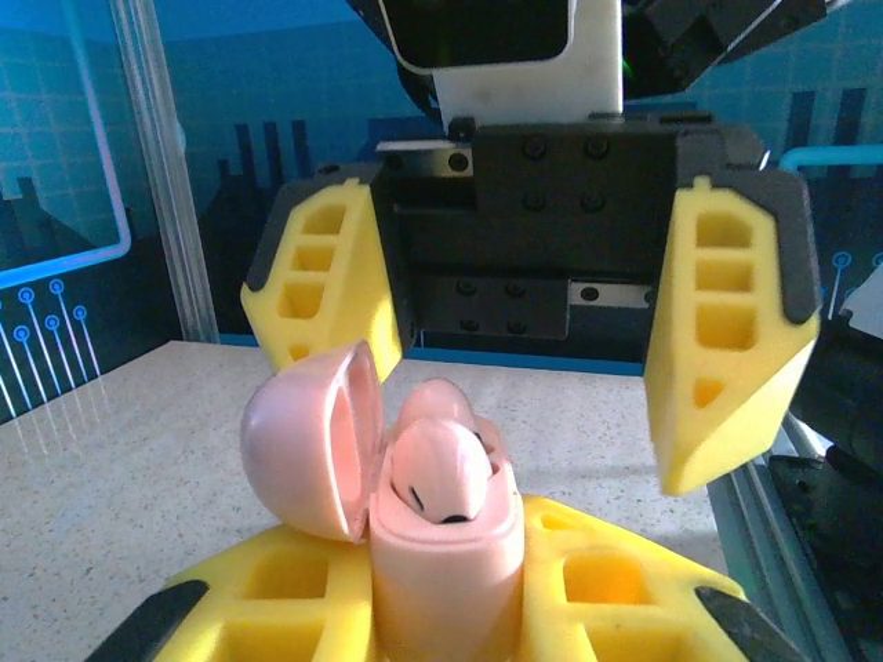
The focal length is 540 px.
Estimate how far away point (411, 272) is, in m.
0.17
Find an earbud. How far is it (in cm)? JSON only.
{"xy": [443, 472], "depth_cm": 6.6}
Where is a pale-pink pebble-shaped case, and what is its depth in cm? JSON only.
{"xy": [318, 454], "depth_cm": 6.3}
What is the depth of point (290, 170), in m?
0.72
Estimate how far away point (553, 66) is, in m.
0.14
